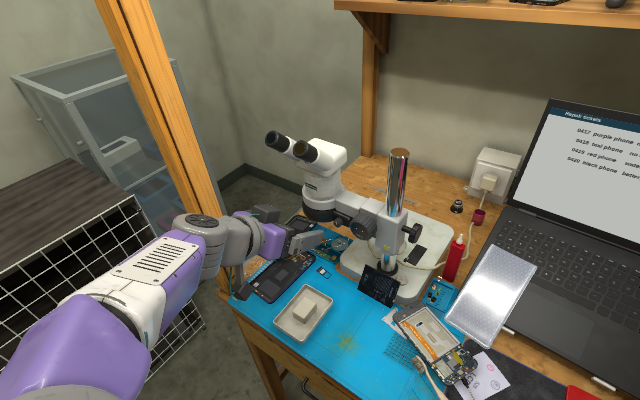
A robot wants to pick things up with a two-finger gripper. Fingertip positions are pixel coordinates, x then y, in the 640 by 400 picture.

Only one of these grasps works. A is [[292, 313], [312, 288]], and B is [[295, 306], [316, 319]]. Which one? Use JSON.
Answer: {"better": "B", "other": "finger_hits_object"}

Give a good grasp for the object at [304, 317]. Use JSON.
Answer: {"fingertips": [[291, 325], [317, 299]]}

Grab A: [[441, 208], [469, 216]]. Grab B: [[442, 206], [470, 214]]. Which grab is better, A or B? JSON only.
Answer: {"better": "B", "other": "slips"}

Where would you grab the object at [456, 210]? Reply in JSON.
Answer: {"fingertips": [[444, 205], [468, 212]]}

